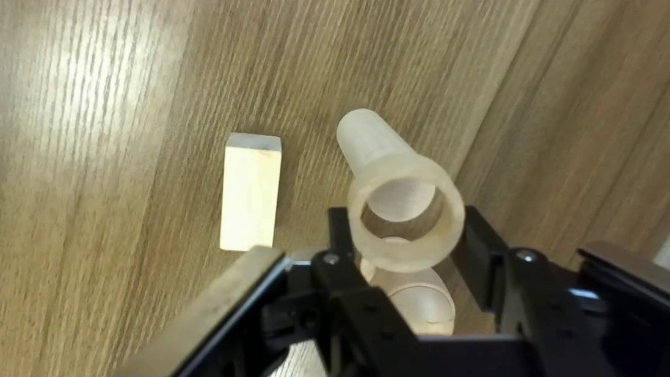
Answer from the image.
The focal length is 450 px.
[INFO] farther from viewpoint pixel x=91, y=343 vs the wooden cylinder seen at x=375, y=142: pixel x=91, y=343
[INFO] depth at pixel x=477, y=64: 26 cm
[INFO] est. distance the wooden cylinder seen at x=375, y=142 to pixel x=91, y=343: 24 cm
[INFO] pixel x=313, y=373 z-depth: 33 cm
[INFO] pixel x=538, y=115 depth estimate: 28 cm
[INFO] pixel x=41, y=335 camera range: 29 cm
